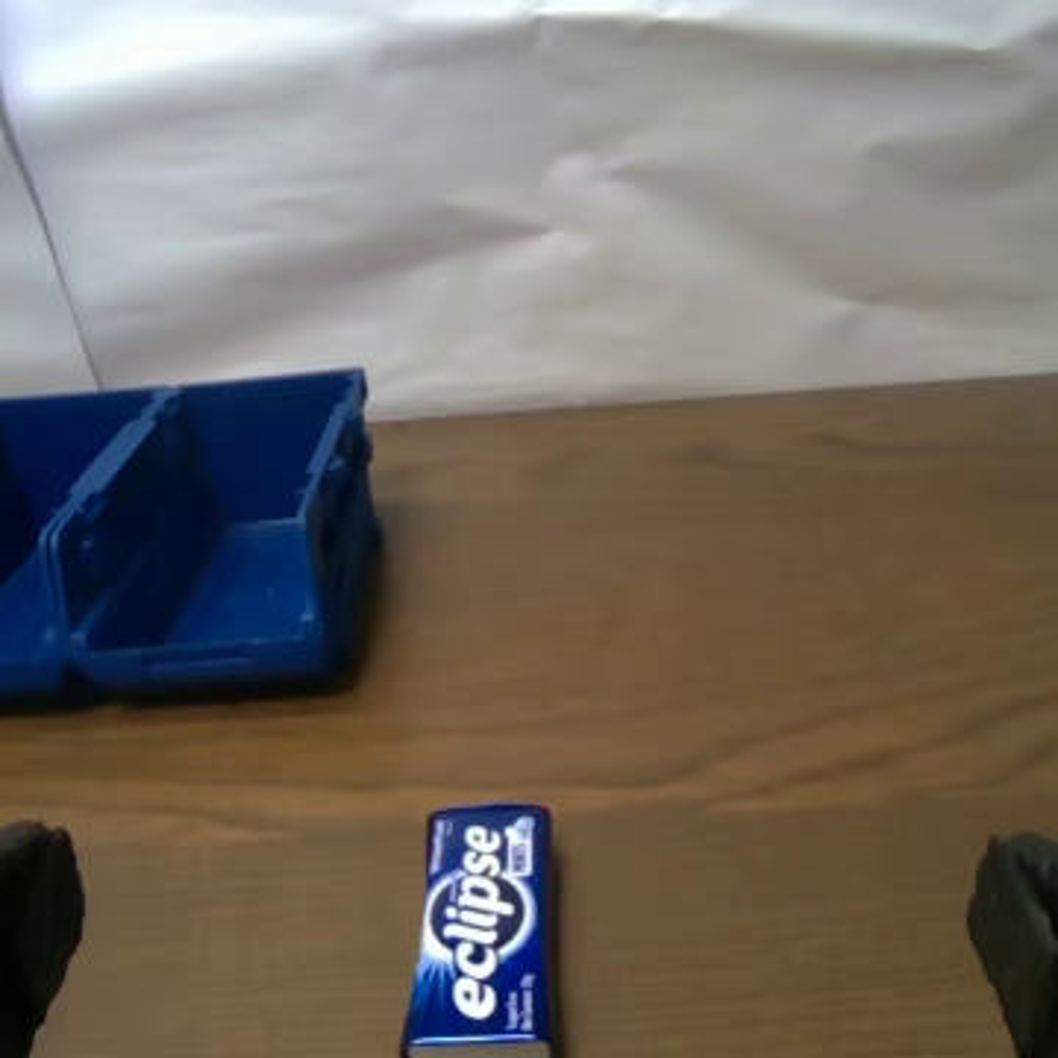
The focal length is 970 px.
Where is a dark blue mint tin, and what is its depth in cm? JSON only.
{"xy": [486, 953], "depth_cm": 25.8}
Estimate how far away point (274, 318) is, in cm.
56.2
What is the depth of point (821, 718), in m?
0.356
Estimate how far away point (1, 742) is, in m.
0.382
